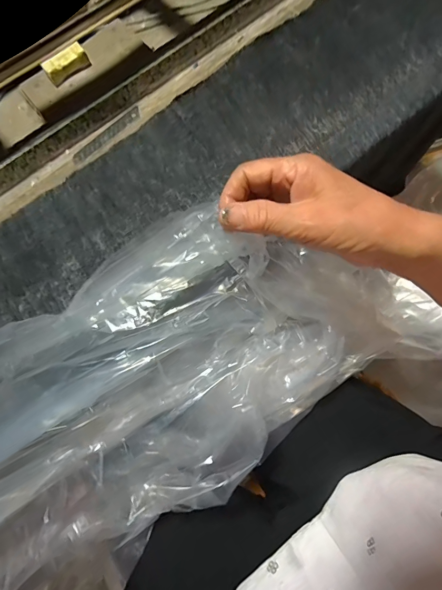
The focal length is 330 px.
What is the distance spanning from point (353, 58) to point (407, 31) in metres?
0.069

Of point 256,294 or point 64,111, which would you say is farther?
point 64,111

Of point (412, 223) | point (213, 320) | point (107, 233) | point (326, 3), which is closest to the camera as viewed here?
point (412, 223)

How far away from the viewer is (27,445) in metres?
0.307

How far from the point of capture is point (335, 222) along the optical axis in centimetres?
21.5

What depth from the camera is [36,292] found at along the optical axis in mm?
333

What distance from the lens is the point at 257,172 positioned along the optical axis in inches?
9.25

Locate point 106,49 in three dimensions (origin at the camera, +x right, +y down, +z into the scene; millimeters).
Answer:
(-132, -284, 386)

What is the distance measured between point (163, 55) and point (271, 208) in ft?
0.884

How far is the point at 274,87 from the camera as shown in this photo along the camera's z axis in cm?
37.9

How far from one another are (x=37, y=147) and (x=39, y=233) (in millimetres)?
93

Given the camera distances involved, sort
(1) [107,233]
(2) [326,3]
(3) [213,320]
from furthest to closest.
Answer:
(2) [326,3] → (1) [107,233] → (3) [213,320]

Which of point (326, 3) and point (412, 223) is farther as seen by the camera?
point (326, 3)

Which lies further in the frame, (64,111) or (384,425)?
(384,425)

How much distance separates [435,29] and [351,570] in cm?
55.4

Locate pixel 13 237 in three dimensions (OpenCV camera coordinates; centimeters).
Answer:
(-21.7, -6.0, 34.9)

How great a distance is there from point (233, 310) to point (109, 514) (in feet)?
0.881

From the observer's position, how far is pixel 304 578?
27.3 centimetres

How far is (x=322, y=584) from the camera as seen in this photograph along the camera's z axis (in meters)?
0.261

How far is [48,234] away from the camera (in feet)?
1.141

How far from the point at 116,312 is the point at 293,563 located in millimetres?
271

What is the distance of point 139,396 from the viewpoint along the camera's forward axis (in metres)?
0.336

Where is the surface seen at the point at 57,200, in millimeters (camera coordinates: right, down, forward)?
(-175, -101, 357)
